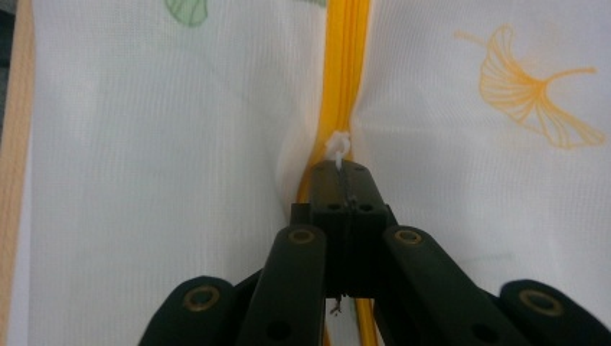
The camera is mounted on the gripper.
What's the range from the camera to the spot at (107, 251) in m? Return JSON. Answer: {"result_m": 0.111}
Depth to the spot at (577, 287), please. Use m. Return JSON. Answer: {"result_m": 0.133}
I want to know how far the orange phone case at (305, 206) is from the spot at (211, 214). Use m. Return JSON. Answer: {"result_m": null}
